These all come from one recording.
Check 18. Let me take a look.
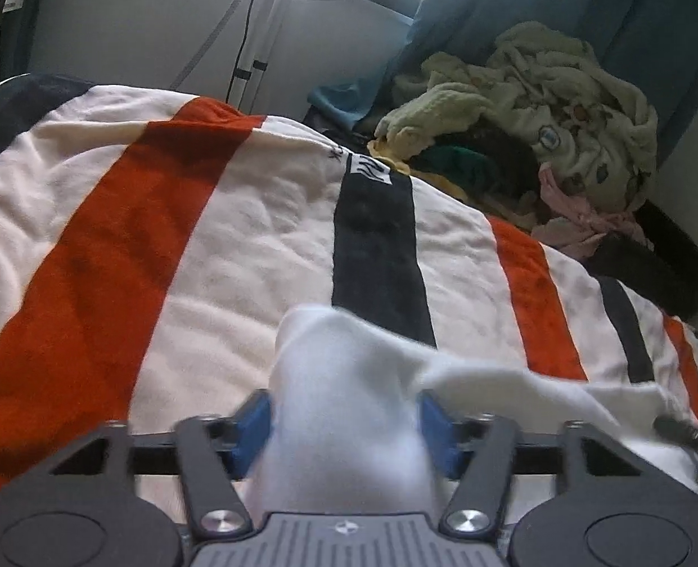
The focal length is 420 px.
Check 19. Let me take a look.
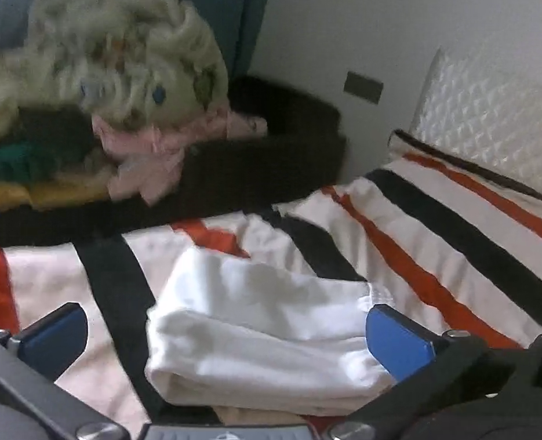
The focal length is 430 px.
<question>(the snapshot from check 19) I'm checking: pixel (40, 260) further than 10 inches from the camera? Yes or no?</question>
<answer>yes</answer>
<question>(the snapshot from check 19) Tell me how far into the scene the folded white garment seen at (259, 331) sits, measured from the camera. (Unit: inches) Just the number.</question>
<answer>23</answer>
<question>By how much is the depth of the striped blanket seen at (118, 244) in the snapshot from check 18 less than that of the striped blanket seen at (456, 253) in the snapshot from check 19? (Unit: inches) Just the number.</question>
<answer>24</answer>
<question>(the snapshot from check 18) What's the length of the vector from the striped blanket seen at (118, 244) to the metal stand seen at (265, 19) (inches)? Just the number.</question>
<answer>49</answer>
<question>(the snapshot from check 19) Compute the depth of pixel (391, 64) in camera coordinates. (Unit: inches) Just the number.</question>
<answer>58</answer>
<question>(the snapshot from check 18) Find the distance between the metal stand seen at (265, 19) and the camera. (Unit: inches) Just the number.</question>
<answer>46</answer>
